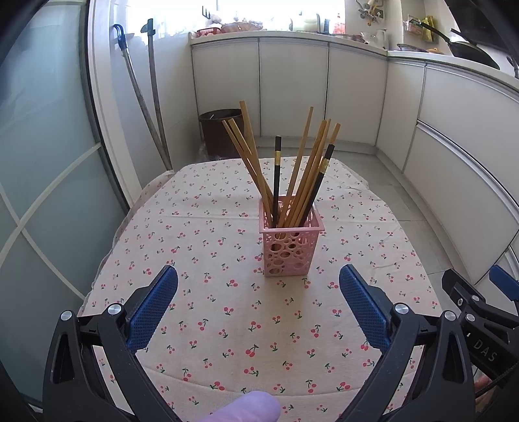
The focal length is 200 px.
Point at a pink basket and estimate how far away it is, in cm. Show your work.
Position in the image: (287, 251)
Opposite edges: (263, 238), (317, 237)
Size in pixels = √((317 − 263)² + (238 − 237)²) = 54 px
Actual size ≈ 6.7 cm
Distance = focal length × actual size ÷ size in pixels = 200 × 6.7 ÷ 54 = 24.8 cm
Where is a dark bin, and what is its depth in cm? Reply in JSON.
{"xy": [219, 144], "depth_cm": 98.3}
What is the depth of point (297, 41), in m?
0.801
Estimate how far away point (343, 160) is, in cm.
116.5
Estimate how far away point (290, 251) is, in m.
0.256
